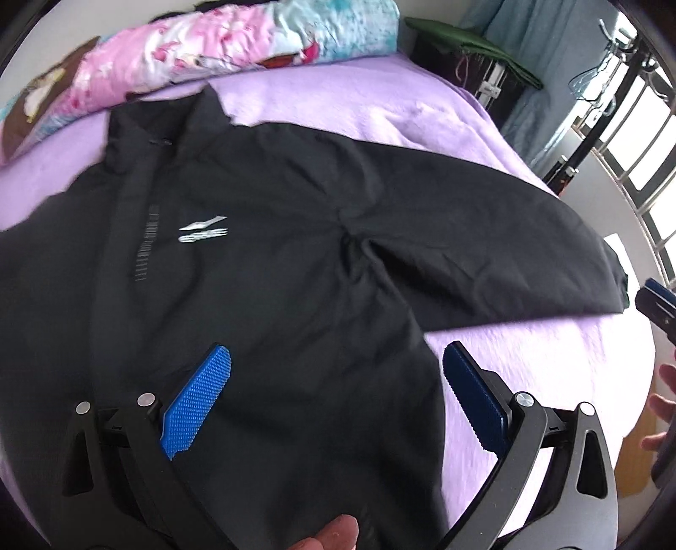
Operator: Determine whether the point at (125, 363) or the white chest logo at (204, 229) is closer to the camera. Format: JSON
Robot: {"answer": "point at (125, 363)"}
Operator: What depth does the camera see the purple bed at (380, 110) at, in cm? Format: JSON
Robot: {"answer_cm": 40.0}
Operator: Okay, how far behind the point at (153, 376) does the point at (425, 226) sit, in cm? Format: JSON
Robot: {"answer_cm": 9.5}
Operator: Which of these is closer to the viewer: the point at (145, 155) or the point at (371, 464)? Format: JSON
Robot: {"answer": "point at (371, 464)"}
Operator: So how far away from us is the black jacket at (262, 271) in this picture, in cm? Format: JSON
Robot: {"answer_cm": 23.5}
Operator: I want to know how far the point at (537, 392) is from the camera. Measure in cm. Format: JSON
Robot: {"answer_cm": 19.6}
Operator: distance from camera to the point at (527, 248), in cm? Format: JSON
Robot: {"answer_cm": 25.6}
